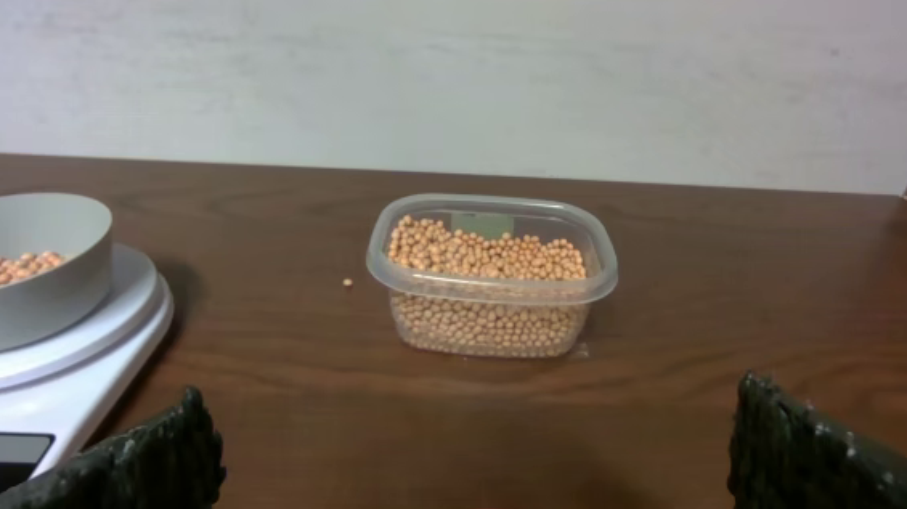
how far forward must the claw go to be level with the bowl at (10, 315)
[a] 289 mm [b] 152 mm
[b] 152 mm
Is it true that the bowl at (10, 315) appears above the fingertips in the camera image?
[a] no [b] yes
[b] yes
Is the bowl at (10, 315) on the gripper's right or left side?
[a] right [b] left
[b] left
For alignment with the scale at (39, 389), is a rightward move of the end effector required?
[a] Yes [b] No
[b] No
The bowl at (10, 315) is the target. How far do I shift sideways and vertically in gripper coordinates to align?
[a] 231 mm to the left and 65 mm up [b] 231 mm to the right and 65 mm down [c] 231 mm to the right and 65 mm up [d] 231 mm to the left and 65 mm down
[d] 231 mm to the left and 65 mm down
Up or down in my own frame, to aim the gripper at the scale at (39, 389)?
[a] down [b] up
[a] down
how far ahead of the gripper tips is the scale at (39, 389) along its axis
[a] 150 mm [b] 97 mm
[a] 150 mm
